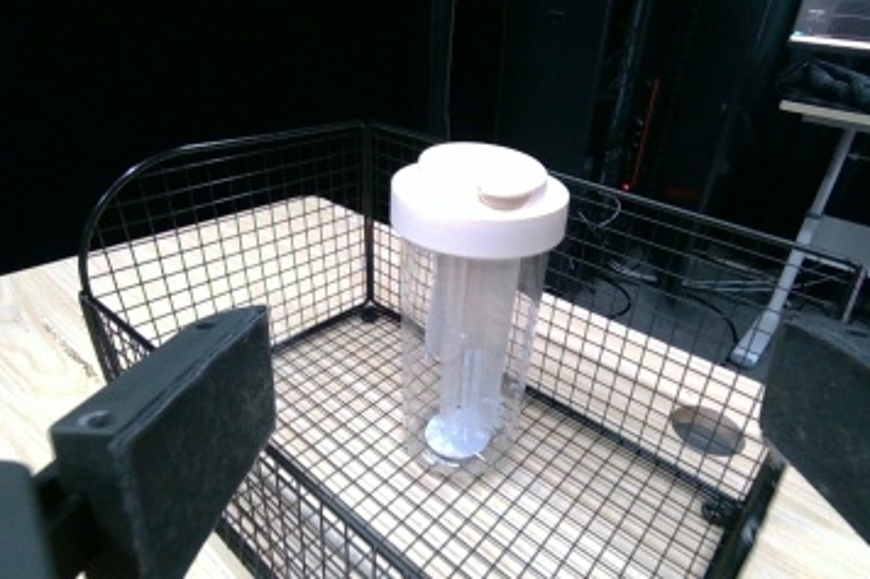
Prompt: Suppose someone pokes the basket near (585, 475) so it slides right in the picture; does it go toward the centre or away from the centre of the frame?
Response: away from the centre

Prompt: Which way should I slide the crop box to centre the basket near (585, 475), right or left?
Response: right

